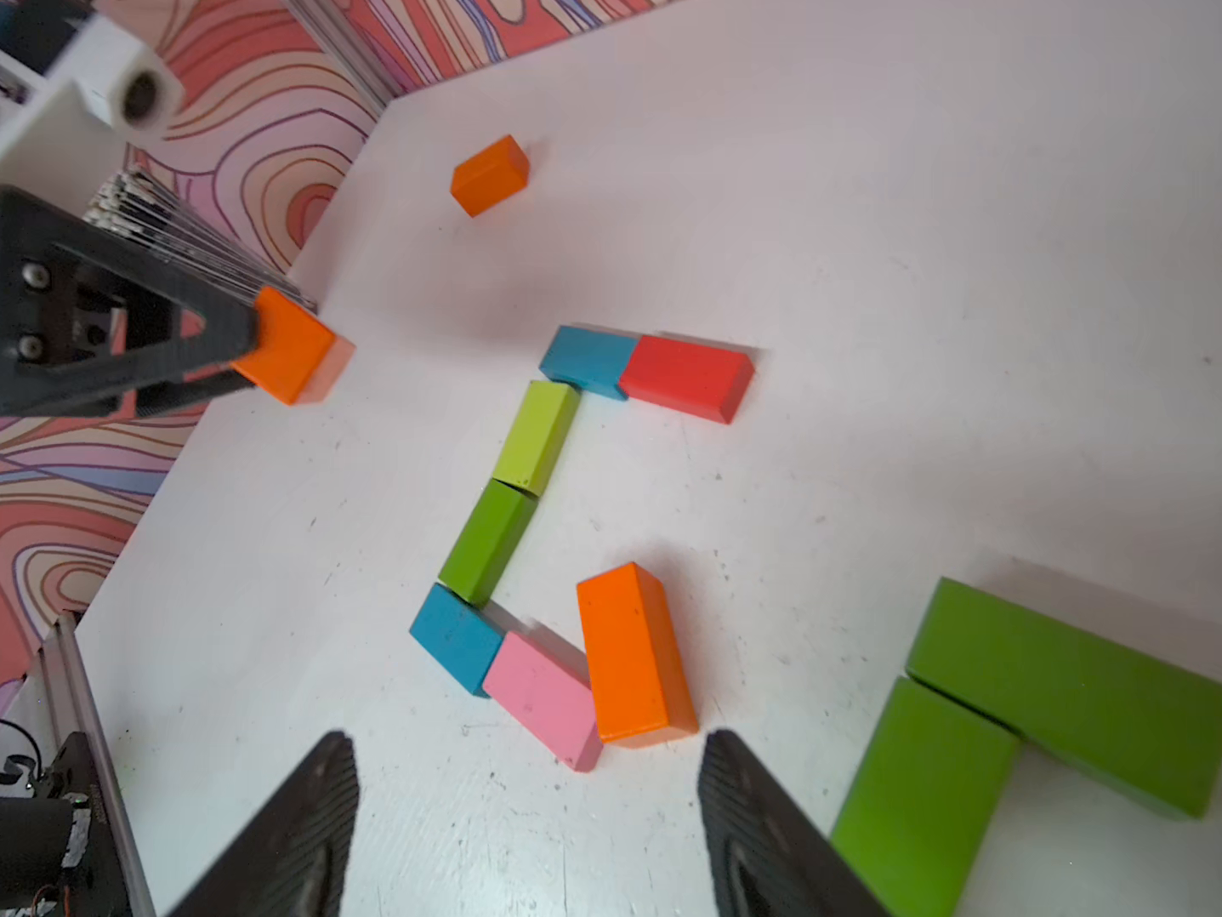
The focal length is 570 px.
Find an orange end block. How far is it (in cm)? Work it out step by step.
Position in the image: (298, 361)
Endpoints: (263, 388), (312, 315)
Size in pixels = √((312 - 263)² + (388 - 315)²) = 88 px
Physical size ≈ 3.2 cm
Distance from the camera = focal length · physical size / size in pixels = 570 · 3.2 / 88 = 20.7 cm
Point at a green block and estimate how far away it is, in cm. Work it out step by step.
Position in the image: (1119, 711)
Endpoints: (1050, 752), (1095, 636)
Size in pixels = √((1095 - 1050)² + (752 - 636)²) = 124 px
Physical size ≈ 3.1 cm
Distance from the camera = focal length · physical size / size in pixels = 570 · 3.1 / 124 = 14.2 cm
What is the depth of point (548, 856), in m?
0.236
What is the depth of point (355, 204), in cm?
67.4
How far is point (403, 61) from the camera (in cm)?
73.5
